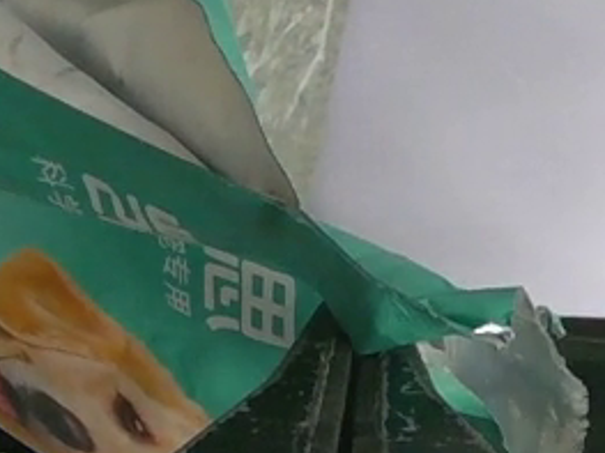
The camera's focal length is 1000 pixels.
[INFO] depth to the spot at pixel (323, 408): 9.9 centimeters
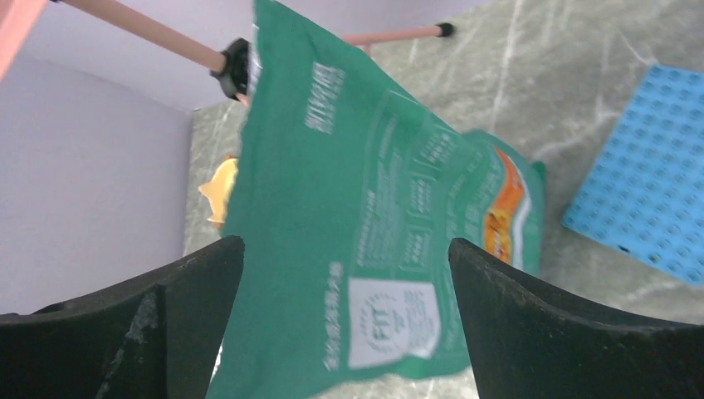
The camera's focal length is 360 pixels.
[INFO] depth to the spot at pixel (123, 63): 70.5 centimeters
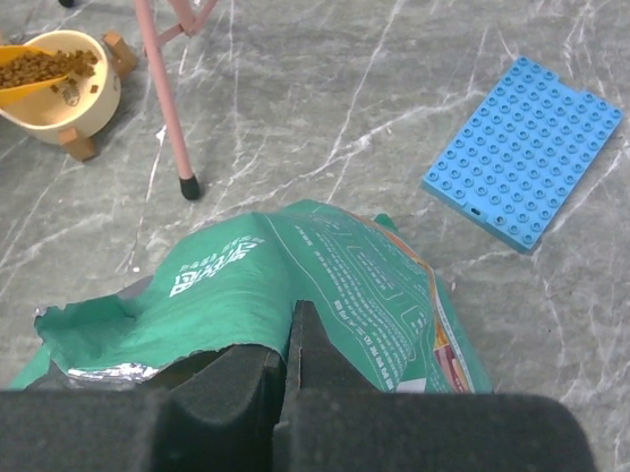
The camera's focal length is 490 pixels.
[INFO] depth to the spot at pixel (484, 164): 51.2 centimeters
